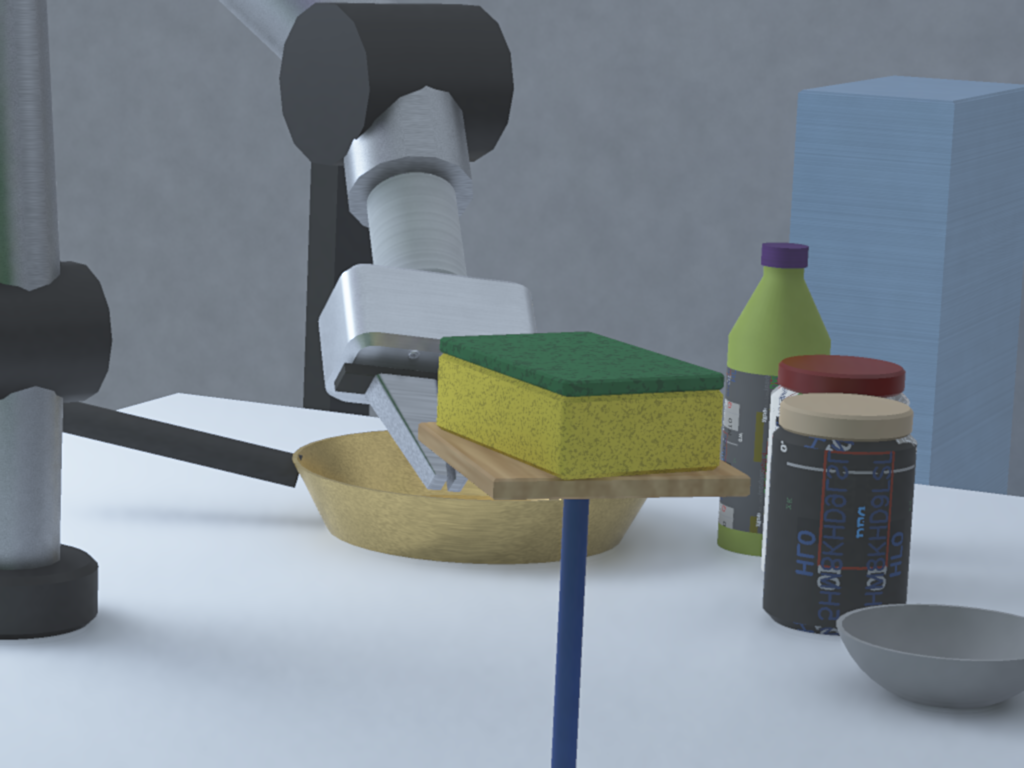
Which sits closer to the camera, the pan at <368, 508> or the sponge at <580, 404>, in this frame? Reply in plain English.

Looking at the pan at <368, 508> and the sponge at <580, 404>, what sits nearer the lens is the sponge.

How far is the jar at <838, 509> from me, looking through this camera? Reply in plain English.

The estimated depth of the jar at <838, 509> from the camera is 1.73 m.

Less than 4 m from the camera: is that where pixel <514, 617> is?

yep

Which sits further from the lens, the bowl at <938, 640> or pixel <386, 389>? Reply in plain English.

Between pixel <386, 389> and the bowl at <938, 640>, the one lying at greater depth is the bowl at <938, 640>.

